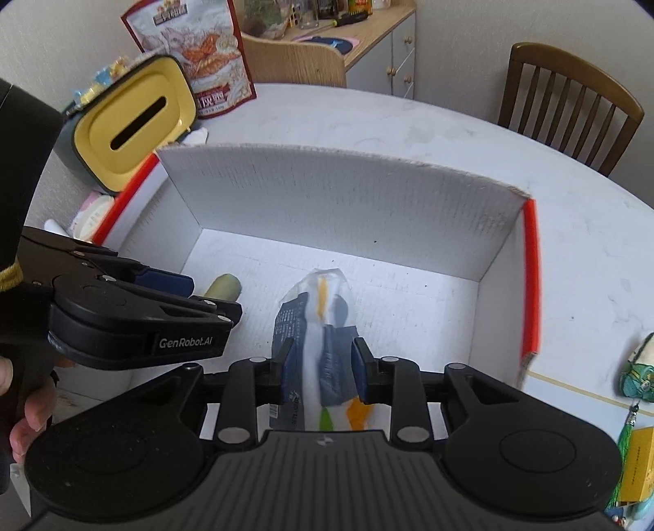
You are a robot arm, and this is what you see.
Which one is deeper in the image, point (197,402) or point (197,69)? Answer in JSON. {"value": "point (197,69)"}
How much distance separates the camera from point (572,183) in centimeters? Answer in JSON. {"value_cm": 27.5}
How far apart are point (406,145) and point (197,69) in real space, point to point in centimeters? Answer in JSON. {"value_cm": 31.1}
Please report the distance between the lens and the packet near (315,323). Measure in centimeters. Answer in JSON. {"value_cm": 14.2}
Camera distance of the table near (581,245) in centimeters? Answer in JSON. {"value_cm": 23.7}
